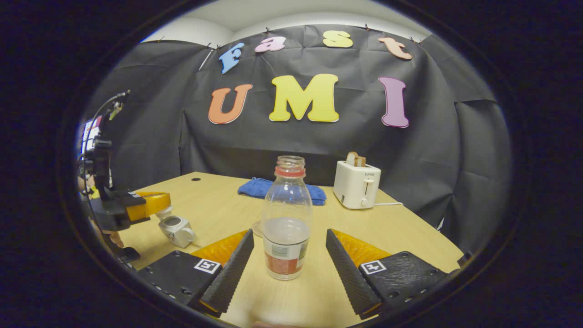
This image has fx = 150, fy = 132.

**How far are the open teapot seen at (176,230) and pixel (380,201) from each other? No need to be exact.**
0.66 metres

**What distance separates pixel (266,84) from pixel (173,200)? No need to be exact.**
0.82 metres

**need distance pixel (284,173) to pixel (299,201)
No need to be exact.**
0.03 metres

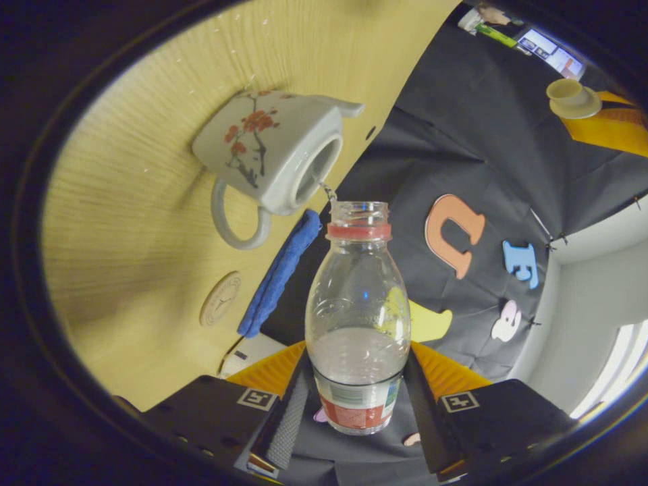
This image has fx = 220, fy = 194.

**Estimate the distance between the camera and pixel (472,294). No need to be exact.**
0.70 metres

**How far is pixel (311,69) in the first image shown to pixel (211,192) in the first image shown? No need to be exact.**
0.85 metres

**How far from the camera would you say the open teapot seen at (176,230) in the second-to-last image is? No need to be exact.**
0.18 metres

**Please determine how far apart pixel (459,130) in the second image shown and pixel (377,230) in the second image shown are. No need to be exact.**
1.01 metres

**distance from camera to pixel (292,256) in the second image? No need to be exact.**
0.42 metres

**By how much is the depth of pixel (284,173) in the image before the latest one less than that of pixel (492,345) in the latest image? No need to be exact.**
0.51 metres

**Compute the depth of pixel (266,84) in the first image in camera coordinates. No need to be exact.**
0.70 metres

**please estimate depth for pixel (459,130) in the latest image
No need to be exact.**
0.70 metres

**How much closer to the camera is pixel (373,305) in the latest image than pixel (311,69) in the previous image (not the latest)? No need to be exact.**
0.52 metres

